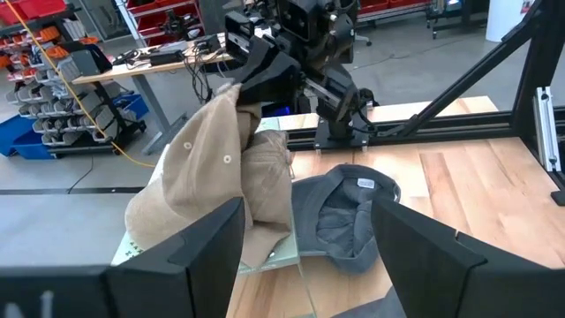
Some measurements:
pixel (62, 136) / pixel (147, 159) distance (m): 1.02
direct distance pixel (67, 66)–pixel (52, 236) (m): 1.30
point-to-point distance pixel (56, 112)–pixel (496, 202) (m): 3.24
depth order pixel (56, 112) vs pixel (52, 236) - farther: pixel (56, 112)
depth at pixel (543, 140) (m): 0.52
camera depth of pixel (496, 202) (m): 0.47
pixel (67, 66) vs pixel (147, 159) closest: pixel (67, 66)
